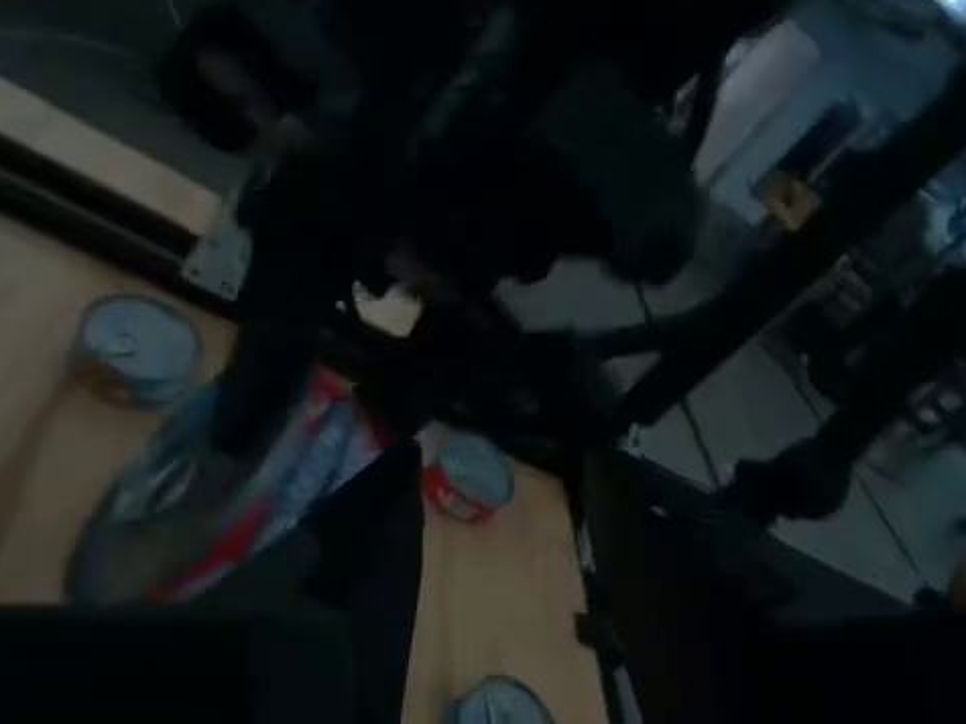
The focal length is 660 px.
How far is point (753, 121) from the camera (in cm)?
485.7
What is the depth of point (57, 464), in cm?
41.1
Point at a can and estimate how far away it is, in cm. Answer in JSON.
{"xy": [470, 472], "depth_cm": 59.0}
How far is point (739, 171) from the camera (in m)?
5.019
